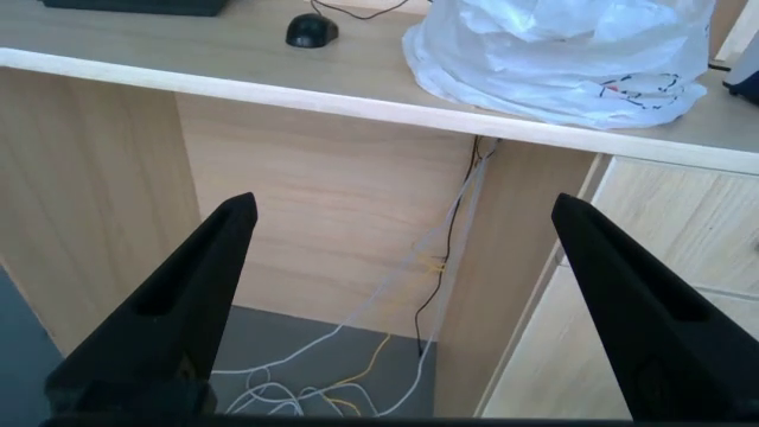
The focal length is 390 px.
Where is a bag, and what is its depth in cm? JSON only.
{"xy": [557, 53], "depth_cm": 28.7}
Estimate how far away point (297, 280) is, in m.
1.17
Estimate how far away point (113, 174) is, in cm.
74.5
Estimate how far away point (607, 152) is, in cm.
33.2
